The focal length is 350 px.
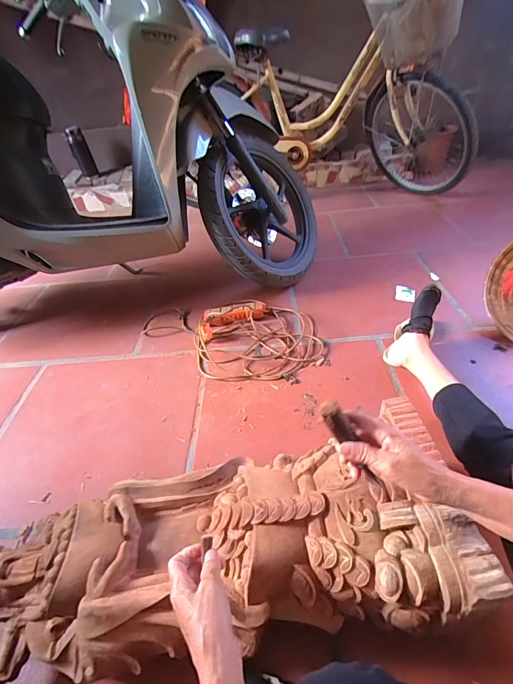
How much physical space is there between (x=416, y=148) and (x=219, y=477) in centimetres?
196.9

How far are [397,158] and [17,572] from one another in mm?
2387

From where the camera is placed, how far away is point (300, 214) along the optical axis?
4.443ft

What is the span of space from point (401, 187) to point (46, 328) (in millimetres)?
1917

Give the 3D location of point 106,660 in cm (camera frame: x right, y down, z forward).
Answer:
(-19.6, 41.5, 46.0)

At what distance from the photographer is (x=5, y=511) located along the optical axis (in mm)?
748

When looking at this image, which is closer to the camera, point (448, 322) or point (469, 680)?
point (469, 680)

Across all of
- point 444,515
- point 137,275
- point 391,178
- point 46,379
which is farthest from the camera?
point 391,178

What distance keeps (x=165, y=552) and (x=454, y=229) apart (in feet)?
5.732

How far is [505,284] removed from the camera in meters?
1.065

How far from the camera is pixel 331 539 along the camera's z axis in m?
0.471

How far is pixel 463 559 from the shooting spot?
1.356 feet

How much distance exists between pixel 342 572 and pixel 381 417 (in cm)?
24.7

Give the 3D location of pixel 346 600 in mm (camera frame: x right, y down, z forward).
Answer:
(116, 335, 456)

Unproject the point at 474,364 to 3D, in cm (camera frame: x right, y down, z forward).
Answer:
(58.3, 5.9, 94.0)

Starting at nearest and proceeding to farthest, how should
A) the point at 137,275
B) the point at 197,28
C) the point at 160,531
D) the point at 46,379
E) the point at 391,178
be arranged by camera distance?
the point at 160,531
the point at 197,28
the point at 46,379
the point at 137,275
the point at 391,178

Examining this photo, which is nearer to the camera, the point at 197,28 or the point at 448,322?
the point at 197,28

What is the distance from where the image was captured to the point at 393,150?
79.57 inches

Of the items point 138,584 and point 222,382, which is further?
point 222,382

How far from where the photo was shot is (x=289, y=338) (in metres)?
1.069

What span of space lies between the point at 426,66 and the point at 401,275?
101.1cm

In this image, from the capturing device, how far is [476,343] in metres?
1.005

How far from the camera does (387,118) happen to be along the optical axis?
6.143ft
